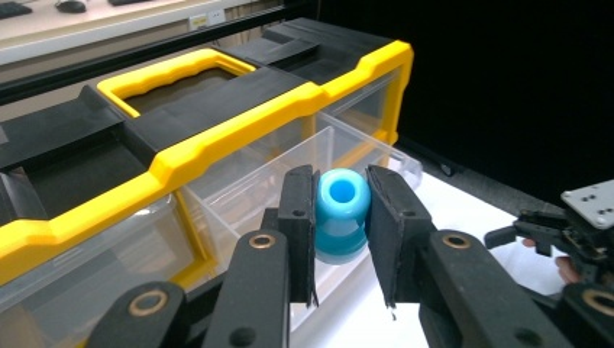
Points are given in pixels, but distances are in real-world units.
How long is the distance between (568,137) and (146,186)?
3.351ft

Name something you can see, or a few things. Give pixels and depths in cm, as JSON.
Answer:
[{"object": "yellow carry handle", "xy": [174, 71], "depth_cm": 28.2}, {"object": "small blue cylinder", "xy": [342, 213], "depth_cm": 9.4}]

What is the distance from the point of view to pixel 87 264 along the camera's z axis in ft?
0.57

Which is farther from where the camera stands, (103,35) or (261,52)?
(103,35)

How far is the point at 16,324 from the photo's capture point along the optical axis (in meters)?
0.16

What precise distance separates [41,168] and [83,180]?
32mm

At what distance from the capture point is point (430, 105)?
1.05 metres

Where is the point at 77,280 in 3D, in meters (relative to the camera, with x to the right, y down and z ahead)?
(-0.129, 0.060, 0.175)

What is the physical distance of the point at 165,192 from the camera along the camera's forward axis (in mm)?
177

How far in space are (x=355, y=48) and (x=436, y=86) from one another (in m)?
0.82

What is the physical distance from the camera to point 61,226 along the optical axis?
0.496 ft

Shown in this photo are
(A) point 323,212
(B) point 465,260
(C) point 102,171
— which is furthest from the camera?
(C) point 102,171

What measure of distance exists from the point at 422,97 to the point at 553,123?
0.38 metres

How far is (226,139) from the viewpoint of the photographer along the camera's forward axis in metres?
0.20

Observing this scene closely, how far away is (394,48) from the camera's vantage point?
295 millimetres

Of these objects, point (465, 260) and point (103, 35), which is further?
point (103, 35)

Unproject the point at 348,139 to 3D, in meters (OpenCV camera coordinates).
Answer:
(0.031, -0.026, 0.239)

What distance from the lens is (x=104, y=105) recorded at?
232 millimetres
